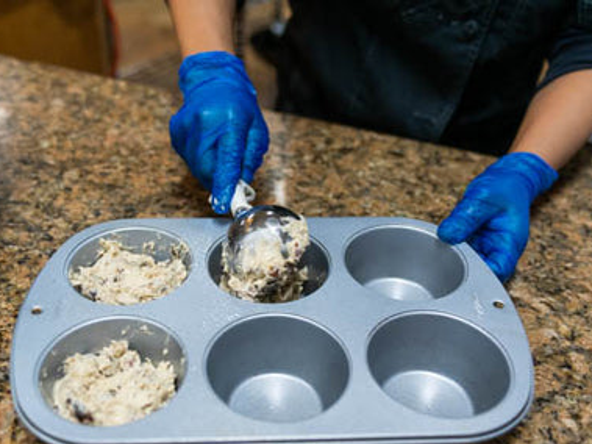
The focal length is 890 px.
Input: Wider than 40mm? I mean the metal scoop at (x=253, y=227).
Output: yes
Input: Work out how far the metal scoop at (x=253, y=227) is from the camera's viewpoint. (Unit: mm) A rough figure will do.
Output: 624
